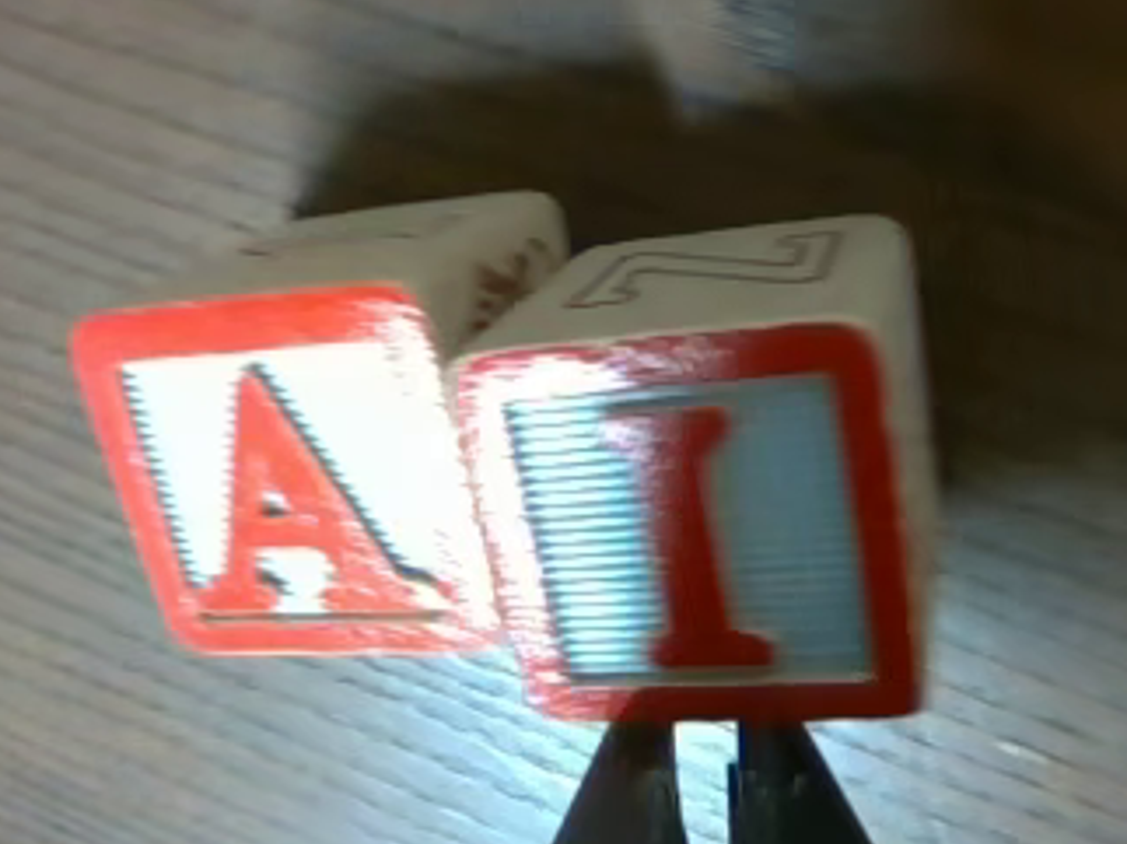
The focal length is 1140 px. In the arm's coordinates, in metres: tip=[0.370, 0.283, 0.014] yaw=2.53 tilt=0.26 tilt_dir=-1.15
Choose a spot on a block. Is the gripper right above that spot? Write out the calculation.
Block: at (257, 376)
Where the gripper would land: (719, 643)
Error right in the image ≈ -0.027 m
Error up in the image ≈ 0.036 m
Image right, in the arm's axes = (cos(yaw), sin(yaw)) = (cos(2.53), sin(2.53)) = (-0.819, 0.574)
Image up, in the arm's axes = (-sin(yaw), cos(yaw)) = (-0.574, -0.819)
Move = error right · image right + error up · image up = -0.027 · (-0.819, 0.574) + 0.036 · (-0.574, -0.819) = (0.001, -0.045) m
New position = tip + move = (0.370, 0.283) + (0.001, -0.045) = (0.371, 0.238) m
Distance to move = √(0.001² + (-0.045)²) = 0.045 m
Lined up (within 0.02 m)? 0.045 ≥ 0.02, so no
